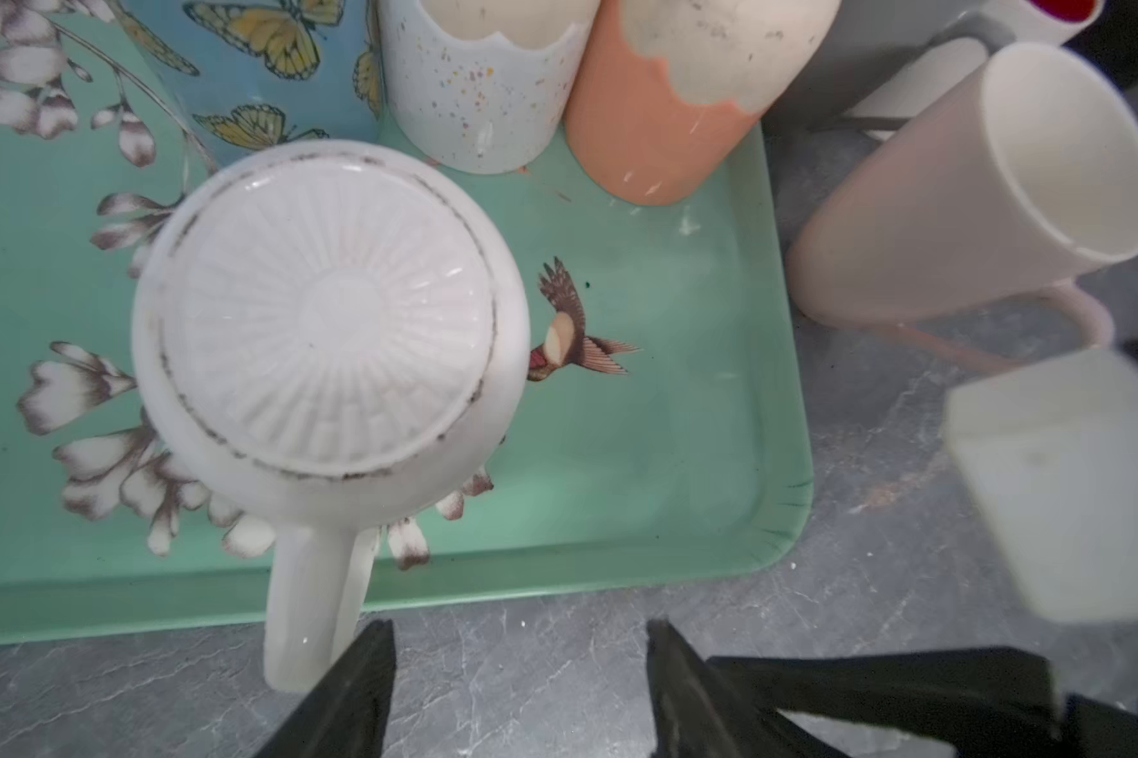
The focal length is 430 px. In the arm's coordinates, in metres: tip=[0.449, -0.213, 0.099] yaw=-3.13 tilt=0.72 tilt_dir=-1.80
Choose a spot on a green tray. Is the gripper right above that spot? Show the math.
Green tray: at (651, 470)
Going straight down, the gripper lands at: (479, 573)
Error right in the picture ≈ 0.081 m
Error up in the picture ≈ 0.039 m
Picture right, in the arm's axes = (cos(yaw), sin(yaw)) = (cos(-3.13), sin(-3.13)) = (-1.000, -0.012)
Picture up, in the arm's axes = (-sin(yaw), cos(yaw)) = (0.012, -1.000)
Move = error right × picture right + error up × picture up = 0.081 × (-1.000, -0.012) + 0.039 × (0.012, -1.000) = (-0.081, -0.040) m
New position = tip + move = (0.449, -0.213) + (-0.081, -0.040) = (0.368, -0.253) m
Distance to move = √((-0.081)² + (-0.040)²) = 0.090 m
Lined up (within 0.02 m)? 0.090 ≥ 0.02, so no
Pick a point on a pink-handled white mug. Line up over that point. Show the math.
Pink-handled white mug: at (994, 202)
Going straight down, the gripper lands at: (479, 573)
Error right in the picture ≈ 0.162 m
Error up in the picture ≈ 0.118 m
Picture right, in the arm's axes = (cos(yaw), sin(yaw)) = (cos(-3.13), sin(-3.13)) = (-1.000, -0.012)
Picture up, in the arm's axes = (-sin(yaw), cos(yaw)) = (0.012, -1.000)
Move = error right × picture right + error up × picture up = 0.162 × (-1.000, -0.012) + 0.118 × (0.012, -1.000) = (-0.161, -0.120) m
New position = tip + move = (0.449, -0.213) + (-0.161, -0.120) = (0.288, -0.333) m
Distance to move = √((-0.161)² + (-0.120)²) = 0.201 m
Lined up to begin with (within 0.02 m)? 0.201 ≥ 0.02, so no
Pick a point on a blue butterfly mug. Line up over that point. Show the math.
Blue butterfly mug: at (269, 71)
Going straight down, the gripper lands at: (479, 573)
Error right in the picture ≈ -0.077 m
Error up in the picture ≈ 0.155 m
Picture right, in the arm's axes = (cos(yaw), sin(yaw)) = (cos(-3.13), sin(-3.13)) = (-1.000, -0.012)
Picture up, in the arm's axes = (-sin(yaw), cos(yaw)) = (0.012, -1.000)
Move = error right × picture right + error up × picture up = -0.077 × (-1.000, -0.012) + 0.155 × (0.012, -1.000) = (0.079, -0.154) m
New position = tip + move = (0.449, -0.213) + (0.079, -0.154) = (0.528, -0.367) m
Distance to move = √(0.079² + (-0.154)²) = 0.173 m
Lined up to begin with (within 0.02 m)? 0.173 ≥ 0.02, so no
